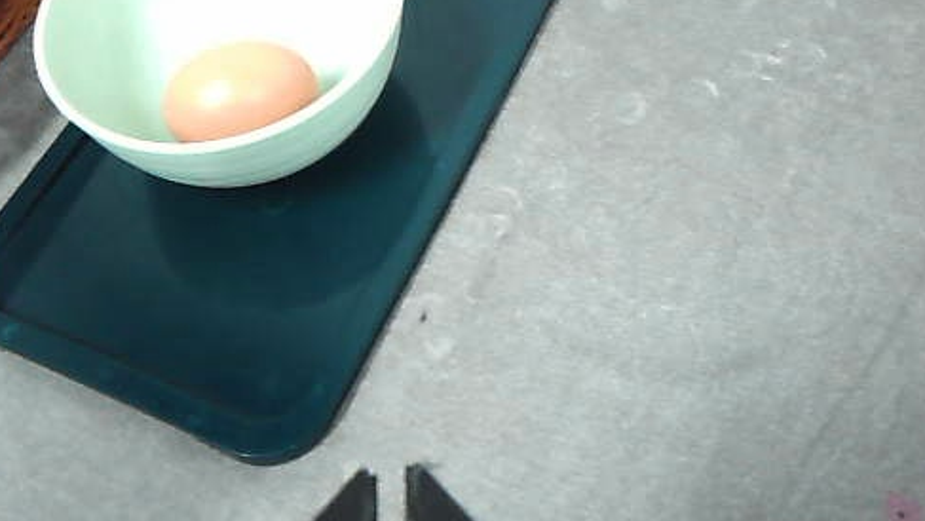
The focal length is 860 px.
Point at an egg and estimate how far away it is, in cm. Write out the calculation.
Position in the image: (234, 88)
Opposite edges: (164, 111), (306, 64)
Apparent size = √((306 - 164)² + (111 - 64)²) = 150 px
Physical size ≈ 5.7 cm
Distance = focal length × physical size / apparent size = 860 × 5.7 / 150 = 32.7 cm
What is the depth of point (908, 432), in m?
0.265
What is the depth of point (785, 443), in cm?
26.9
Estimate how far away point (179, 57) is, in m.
0.352
